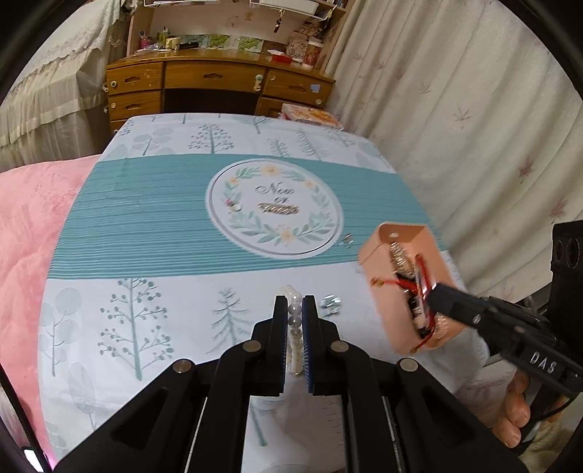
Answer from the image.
The spot at pixel (x=371, y=353) is how far from the camera? Answer in m. Tell me briefly.
Somewhere near 0.223 m.

The spot at pixel (x=160, y=83) is how far from the camera? Answer in m. Tell me briefly.
Somewhere near 0.719 m.

The spot at pixel (x=126, y=173) is how far from the camera? Answer in m. Tell me briefly.
Somewhere near 0.273 m.

The spot at pixel (x=405, y=240) is how far from the camera? Answer in m. Tell me briefly.
Somewhere near 0.339 m.

